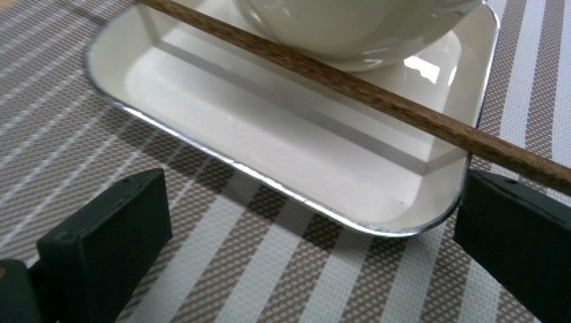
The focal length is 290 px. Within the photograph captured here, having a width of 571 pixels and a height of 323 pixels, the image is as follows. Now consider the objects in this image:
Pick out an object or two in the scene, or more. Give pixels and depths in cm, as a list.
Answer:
- white rectangular plate (270, 135): 12.1 cm
- striped placemat (236, 268): 9.7 cm
- brown chopstick (376, 97): 10.4 cm
- cream bowl (350, 26): 9.2 cm

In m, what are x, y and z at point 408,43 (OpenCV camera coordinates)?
(0.043, -0.041, 0.101)

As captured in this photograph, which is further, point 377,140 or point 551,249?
point 377,140

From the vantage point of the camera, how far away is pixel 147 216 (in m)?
0.07

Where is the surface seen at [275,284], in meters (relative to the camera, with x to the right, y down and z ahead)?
(-0.003, 0.040, 0.095)

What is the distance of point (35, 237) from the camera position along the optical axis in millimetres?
97

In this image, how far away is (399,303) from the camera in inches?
3.75

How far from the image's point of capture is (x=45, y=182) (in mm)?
106

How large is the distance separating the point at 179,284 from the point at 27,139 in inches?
3.35

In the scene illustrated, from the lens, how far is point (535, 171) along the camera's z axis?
82 millimetres

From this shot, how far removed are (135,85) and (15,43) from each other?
2.59 inches

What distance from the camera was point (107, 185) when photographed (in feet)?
0.35

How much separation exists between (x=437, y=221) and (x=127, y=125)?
0.12 metres

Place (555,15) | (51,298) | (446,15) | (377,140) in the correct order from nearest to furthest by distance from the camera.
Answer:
(51,298) < (446,15) < (377,140) < (555,15)

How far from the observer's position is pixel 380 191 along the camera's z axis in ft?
0.37

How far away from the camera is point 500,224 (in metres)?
0.07

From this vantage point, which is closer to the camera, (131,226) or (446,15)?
(131,226)

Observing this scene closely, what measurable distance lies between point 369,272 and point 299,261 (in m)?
0.02
